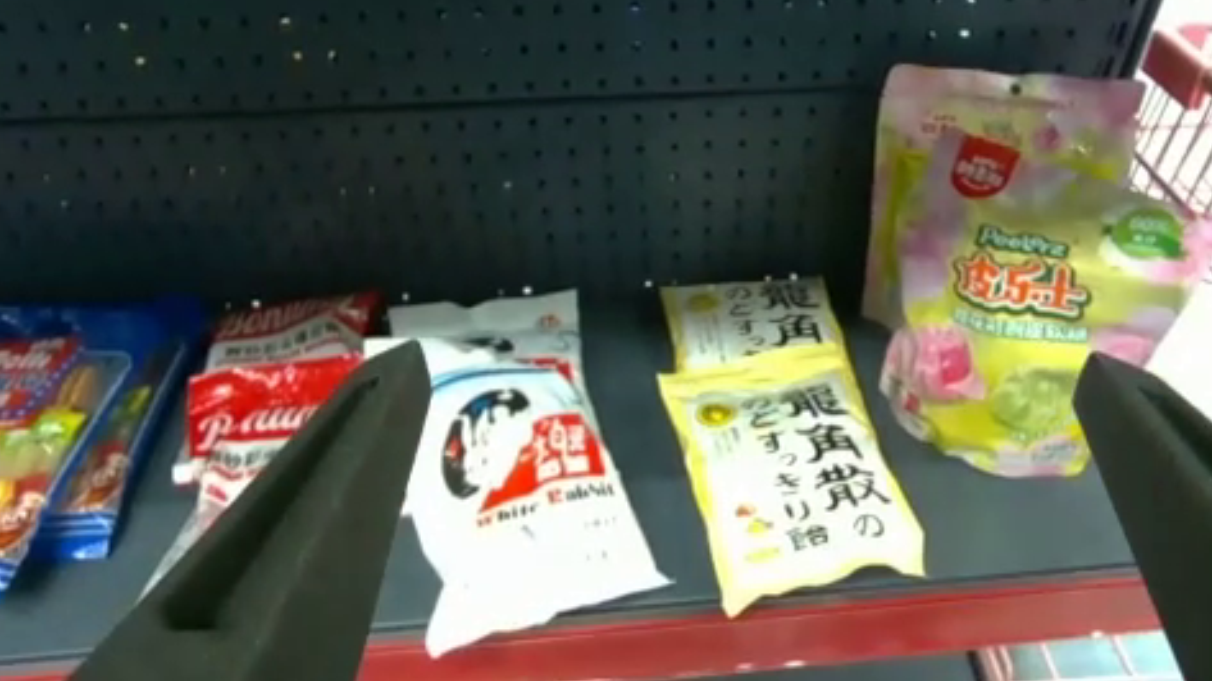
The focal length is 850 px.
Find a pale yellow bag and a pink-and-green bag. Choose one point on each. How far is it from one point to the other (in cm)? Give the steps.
Pale yellow bag: pixel (790, 451), depth: about 52.1 cm
Pink-and-green bag: pixel (1021, 231), depth: about 47.1 cm
Difference in the image plane: about 17.6 cm
Depth difference = 52.1 - 47.1 = 5.0 cm
Distance = sqrt(difference in the image plane^2 + depth difference^2) = sqrt(17.6^2 + 5.0^2) = 18.3 cm
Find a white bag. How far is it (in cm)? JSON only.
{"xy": [506, 492], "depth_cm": 47.7}
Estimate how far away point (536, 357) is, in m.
0.577
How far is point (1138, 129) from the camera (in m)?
0.576
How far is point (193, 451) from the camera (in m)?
0.511
